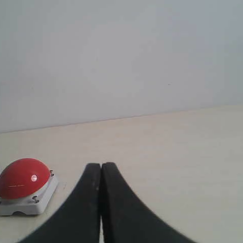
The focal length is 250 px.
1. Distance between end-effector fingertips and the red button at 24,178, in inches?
Around 12.8 inches
